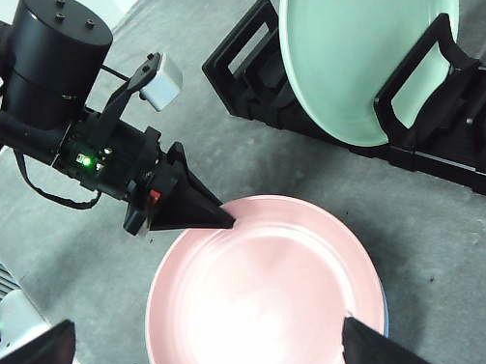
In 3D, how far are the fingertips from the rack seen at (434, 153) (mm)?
322 mm.
